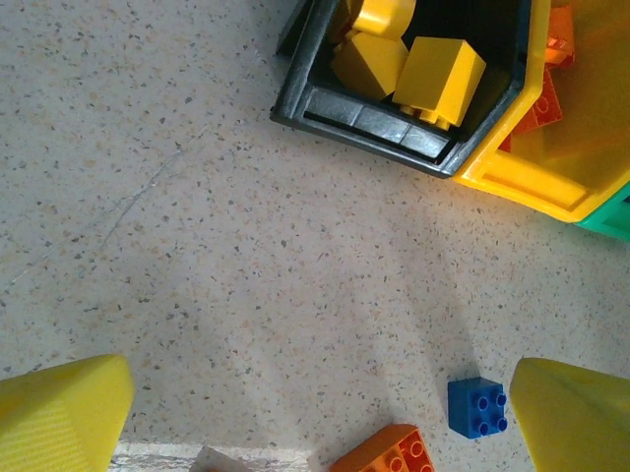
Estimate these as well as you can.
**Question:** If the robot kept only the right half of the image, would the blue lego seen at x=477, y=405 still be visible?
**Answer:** Yes.

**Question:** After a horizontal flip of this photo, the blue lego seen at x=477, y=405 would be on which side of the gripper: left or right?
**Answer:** Left.

